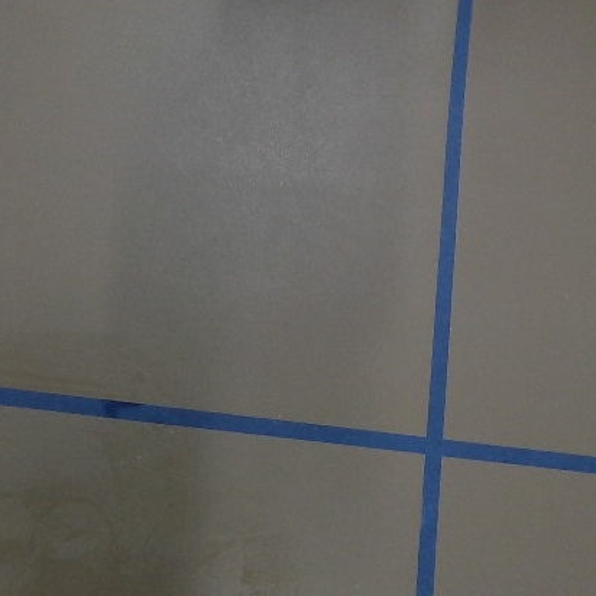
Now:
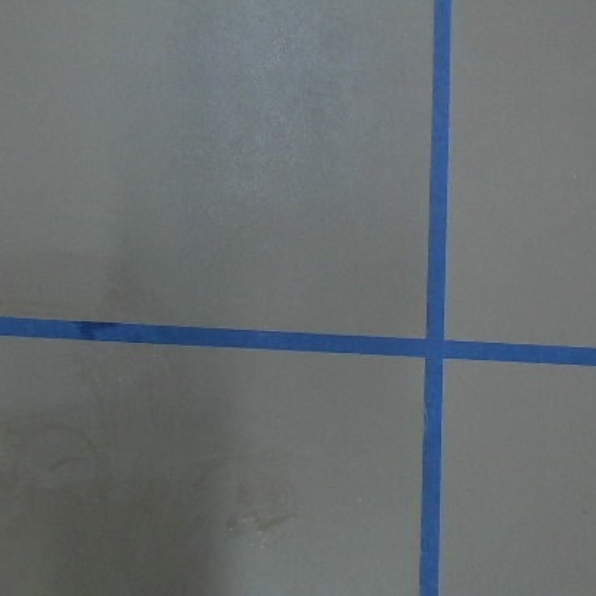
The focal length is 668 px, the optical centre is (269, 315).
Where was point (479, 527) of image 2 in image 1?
out of view
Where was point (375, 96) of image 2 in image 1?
[389, 210]
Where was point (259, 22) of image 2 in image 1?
[289, 137]
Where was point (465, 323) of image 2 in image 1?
[463, 424]
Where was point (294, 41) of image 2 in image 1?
[319, 156]
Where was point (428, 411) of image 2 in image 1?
[426, 505]
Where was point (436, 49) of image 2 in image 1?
[445, 173]
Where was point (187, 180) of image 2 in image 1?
[214, 274]
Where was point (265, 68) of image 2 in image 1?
[292, 179]
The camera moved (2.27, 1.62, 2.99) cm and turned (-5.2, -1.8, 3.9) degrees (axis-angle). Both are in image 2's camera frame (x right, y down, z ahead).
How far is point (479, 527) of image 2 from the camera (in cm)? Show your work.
Match in image 1: out of view, so can't triangulate
Depth by eye ≈ 36.0 cm
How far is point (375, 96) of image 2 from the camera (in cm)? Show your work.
Match in image 1: (389, 210)
Lens distortion: small
With the camera's turn undone = (389, 210) rotated by (5.2, 1.8, -3.9) degrees = (404, 137)
Parallax in y = 137 - 96 = 41 px
Pixels from centre = 137 - 315 = -178 px
Depth = (focal length × move down - pixels from centre × move ahead) / parallax = (668 × 1.62 - (-178) × 2.99) / 41 = (1082.16 - (-532.22)) / 41 = 1614.38 / 41 = 39.4 cm
